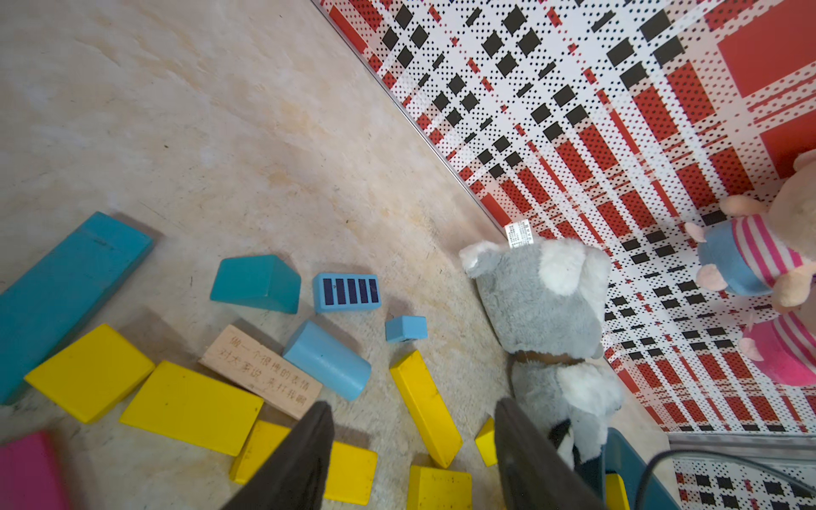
What is the forward (approach-axis) distance from the jaw tips to the printed wooden block at (260, 371)?
A) 71 mm
B) 112 mm
-> A
What's the along-axis gap between the gripper tips and the yellow bar at (419, 388)?
A) 115 mm
B) 176 mm
-> A
Is the gripper pointing at the printed wooden block at (260, 371) tightly enough, meaning within 50 mm?
A) No
B) Yes
-> A
